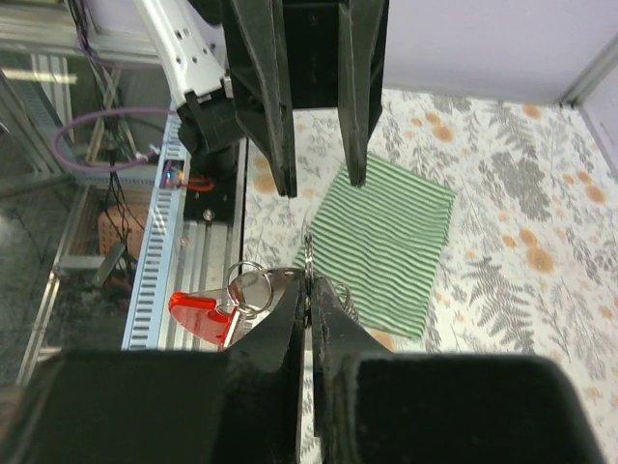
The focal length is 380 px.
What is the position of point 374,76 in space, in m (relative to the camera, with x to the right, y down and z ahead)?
(0.030, -0.077, 0.181)

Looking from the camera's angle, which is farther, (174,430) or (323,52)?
(323,52)

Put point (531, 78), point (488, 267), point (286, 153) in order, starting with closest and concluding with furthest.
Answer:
point (286, 153) → point (488, 267) → point (531, 78)

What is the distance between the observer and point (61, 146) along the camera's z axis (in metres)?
0.560

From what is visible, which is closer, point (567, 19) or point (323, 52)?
point (323, 52)

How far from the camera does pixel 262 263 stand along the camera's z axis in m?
0.519

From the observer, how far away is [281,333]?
3.45 inches

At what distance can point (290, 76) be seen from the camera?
0.190 metres

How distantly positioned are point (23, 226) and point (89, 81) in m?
0.291

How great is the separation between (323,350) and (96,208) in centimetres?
53.8

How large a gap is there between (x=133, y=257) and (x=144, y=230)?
42 mm

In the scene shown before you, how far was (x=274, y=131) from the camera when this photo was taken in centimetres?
13.8

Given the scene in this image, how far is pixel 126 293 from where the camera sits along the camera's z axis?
0.469 meters

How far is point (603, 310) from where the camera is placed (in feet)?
1.874

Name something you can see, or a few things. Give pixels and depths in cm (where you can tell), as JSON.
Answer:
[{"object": "red tag", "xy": [198, 311]}, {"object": "green-striped cloth", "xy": [391, 233], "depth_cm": 56.4}, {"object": "keyring", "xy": [309, 253]}]

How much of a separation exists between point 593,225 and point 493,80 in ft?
1.222

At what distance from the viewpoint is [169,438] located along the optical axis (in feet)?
0.098

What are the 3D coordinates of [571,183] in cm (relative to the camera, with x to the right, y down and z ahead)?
(48.2, -9.9, 69.7)
